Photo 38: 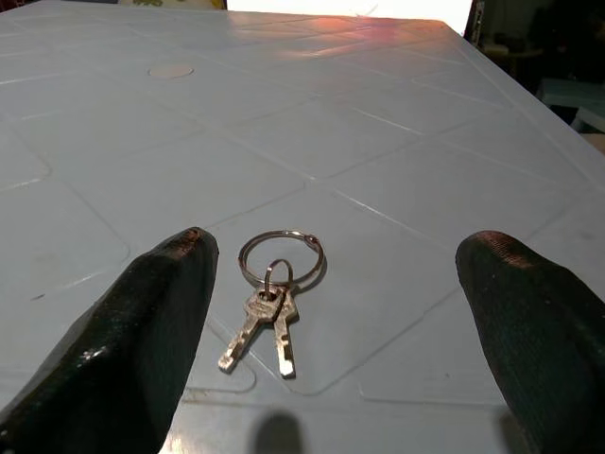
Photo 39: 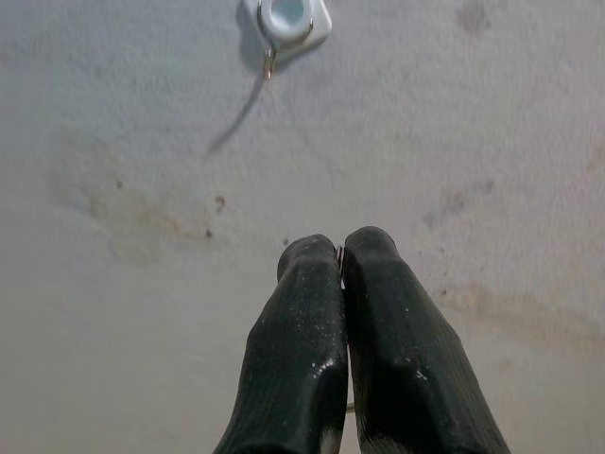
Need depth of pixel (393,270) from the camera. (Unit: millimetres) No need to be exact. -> 74 millimetres.
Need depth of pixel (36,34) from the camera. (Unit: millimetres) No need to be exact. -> Approximately 252 millimetres.
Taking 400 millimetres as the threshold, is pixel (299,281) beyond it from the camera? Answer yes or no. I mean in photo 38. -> No.
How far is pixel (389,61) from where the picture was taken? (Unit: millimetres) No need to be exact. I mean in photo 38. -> Estimated at 502 millimetres.
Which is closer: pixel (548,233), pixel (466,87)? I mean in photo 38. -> Pixel (548,233) is closer to the camera.
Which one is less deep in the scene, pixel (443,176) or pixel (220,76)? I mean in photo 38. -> Pixel (443,176).
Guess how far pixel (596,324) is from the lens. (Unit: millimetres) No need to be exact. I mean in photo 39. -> I'd estimate 301 millimetres.
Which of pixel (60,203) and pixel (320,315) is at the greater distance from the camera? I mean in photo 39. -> That would be pixel (60,203).
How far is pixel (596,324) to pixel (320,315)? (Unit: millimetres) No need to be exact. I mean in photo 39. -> They're about 336 millimetres apart.
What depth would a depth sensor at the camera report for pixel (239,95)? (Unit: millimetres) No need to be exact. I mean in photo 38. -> That's 397 millimetres.
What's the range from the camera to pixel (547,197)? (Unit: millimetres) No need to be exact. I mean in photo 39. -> It's about 272 millimetres away.
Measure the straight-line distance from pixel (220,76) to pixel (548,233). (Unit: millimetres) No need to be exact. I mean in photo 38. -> Roughly 377 millimetres.
